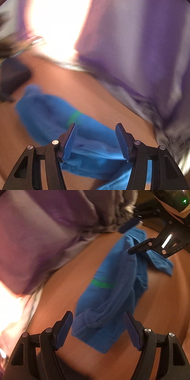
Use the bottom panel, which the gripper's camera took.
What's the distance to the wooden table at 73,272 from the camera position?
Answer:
Approx. 34.3 cm.
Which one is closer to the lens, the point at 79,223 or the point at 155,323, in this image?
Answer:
The point at 155,323.
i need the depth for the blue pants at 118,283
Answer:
Approx. 25.5 cm.
